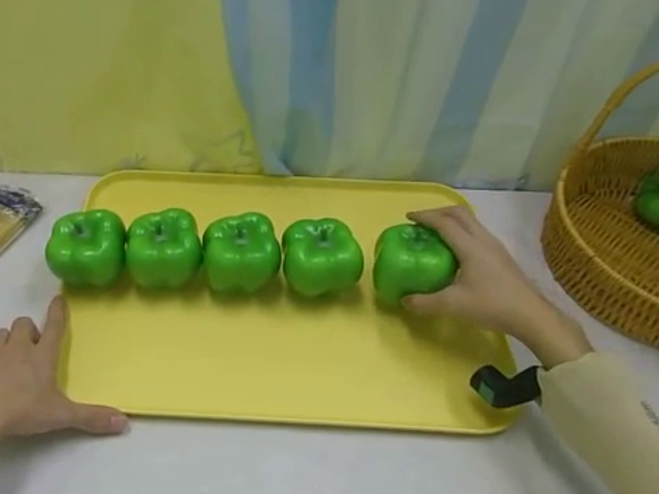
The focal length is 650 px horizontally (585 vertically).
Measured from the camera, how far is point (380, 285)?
623 millimetres

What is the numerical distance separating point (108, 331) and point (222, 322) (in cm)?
10.8

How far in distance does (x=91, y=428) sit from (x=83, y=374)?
0.06 metres

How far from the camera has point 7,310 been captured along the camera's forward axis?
61.1 cm

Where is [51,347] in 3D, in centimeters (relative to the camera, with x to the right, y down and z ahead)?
(-23.8, 9.7, 54.6)

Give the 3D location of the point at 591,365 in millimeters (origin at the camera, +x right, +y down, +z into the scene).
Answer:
(187, 93, 525)

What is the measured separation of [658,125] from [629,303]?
0.773ft

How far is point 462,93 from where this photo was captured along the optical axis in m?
0.66

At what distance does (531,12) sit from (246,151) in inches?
12.52

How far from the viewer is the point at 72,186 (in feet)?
2.32

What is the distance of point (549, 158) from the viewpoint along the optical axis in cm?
75.4

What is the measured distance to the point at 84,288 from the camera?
626 mm

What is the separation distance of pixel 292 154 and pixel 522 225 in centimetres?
27.7

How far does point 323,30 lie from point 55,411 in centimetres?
42.5

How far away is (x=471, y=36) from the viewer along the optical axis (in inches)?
23.55

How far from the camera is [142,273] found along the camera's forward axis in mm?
589

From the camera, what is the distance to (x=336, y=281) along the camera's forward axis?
60.7cm

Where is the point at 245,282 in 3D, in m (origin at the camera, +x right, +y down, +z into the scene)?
(-0.079, 0.037, 0.609)
